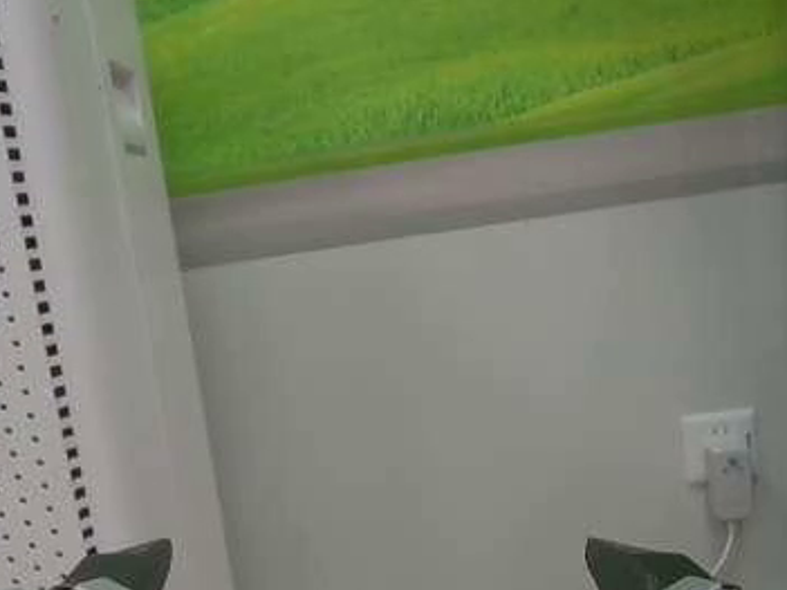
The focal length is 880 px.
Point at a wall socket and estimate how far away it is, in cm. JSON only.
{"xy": [707, 429], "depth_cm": 102.4}
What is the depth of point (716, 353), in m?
1.015
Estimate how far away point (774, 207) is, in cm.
98.1
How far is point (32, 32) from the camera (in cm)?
53.9
